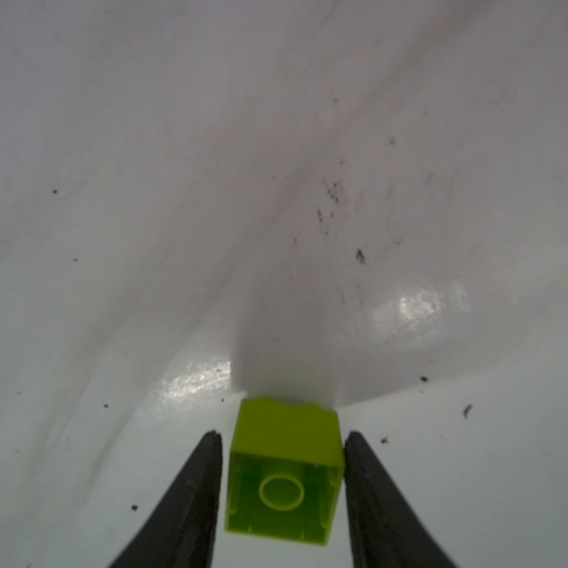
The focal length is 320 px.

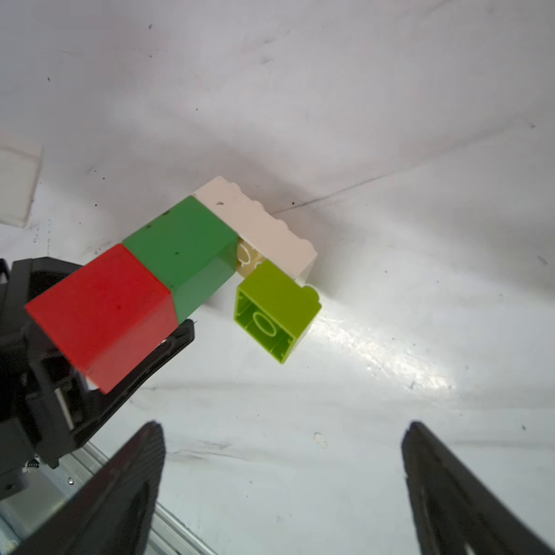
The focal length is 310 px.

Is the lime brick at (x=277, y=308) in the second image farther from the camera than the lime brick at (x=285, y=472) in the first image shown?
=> Yes.
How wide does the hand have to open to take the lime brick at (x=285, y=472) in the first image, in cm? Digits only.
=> 3.2
